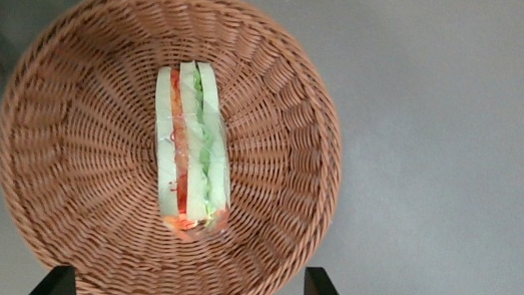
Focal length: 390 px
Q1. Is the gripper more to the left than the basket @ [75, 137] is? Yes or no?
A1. No.

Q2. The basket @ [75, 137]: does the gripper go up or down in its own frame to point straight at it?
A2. Go up.

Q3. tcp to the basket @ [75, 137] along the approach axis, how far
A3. Roughly 21.3 centimeters ahead of the tips.

